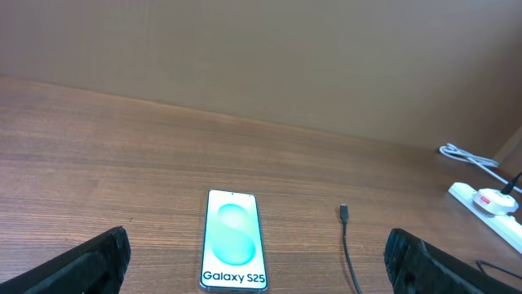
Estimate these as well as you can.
For a straight-on approach to the phone at pixel (232,273), what lateral and vertical repositioning does the gripper need first? Answer in m.
left by 0.029 metres, down by 0.162 metres
How far is the phone at pixel (232,273) in front of your fingers, counting only the direction they point? Answer in m.
~0.115 metres
